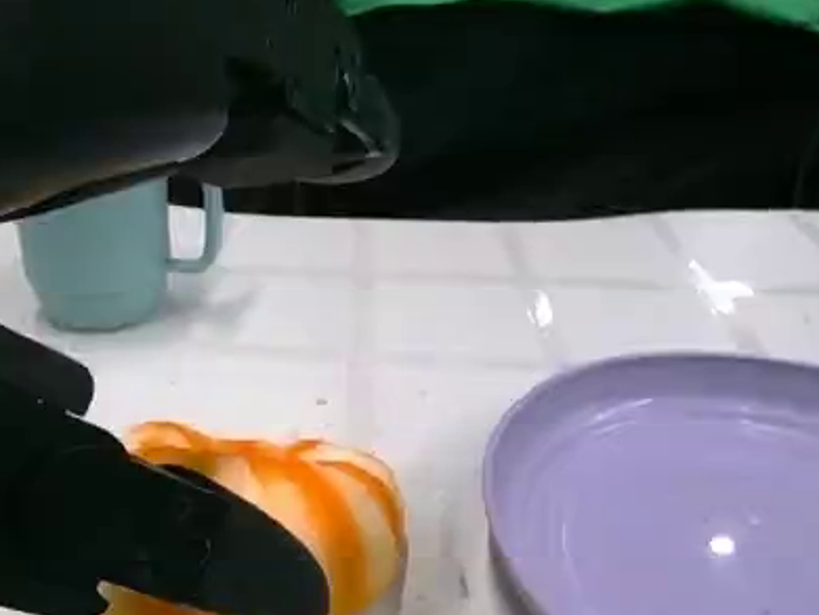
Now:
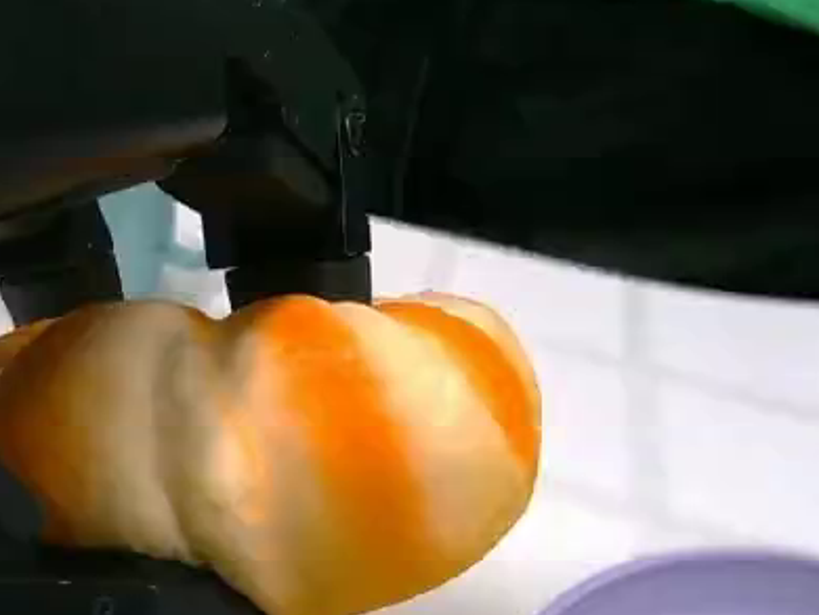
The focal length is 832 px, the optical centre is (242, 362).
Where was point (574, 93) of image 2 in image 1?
[423, 93]
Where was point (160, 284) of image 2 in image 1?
[160, 294]
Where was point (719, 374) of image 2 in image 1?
[583, 274]
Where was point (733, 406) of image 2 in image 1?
[598, 292]
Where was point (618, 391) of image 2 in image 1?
[516, 299]
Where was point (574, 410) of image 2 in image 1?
[489, 317]
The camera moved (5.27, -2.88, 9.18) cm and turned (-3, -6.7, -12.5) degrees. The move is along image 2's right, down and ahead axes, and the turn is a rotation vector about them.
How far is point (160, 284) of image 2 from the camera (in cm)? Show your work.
Same point in image 1: (160, 294)
Lens distortion: small
Corrected for the turn = (160, 294) rotated by (3, 6.7, 12.5) degrees = (278, 245)
Disparity in x = 278 - 160 = 118 px
Pixels from centre = 278 - 242 = 36 px
Depth = (focal length * move right - pixels from centre * move ahead) / disparity = (832 * 5.27 - 36 * 9.18) / 118 = (4384.64 - 330.48) / 118 = 4054.16 / 118 = 34.4 cm
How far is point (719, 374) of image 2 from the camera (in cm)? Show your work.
Same point in image 1: (583, 274)
Lens distortion: small
Corrected for the turn = (583, 274) rotated by (3, 6.7, 12.5) degrees = (721, 316)
Disparity in y = 316 - 374 = -58 px
Pixels from centre = 316 - 362 = -46 px
Depth = (focal length * move down - pixels from centre * move ahead) / disparity = (832 * (-2.88) - (-46) * 9.18) / (-58) = (-2396.16 - (-422.28)) / (-58) = -1973.88 / (-58) = 34.0 cm
